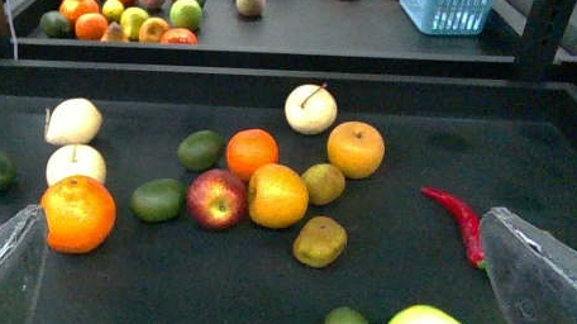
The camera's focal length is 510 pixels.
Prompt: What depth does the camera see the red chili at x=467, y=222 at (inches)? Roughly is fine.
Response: Maybe 26 in.

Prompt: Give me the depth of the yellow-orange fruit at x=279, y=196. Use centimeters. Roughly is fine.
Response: The camera is 67 cm from the yellow-orange fruit at x=279, y=196.

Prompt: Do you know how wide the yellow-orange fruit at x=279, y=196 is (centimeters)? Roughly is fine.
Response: That'd be about 8 cm.

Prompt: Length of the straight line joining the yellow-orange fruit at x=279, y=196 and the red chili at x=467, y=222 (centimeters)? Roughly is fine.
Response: ~25 cm

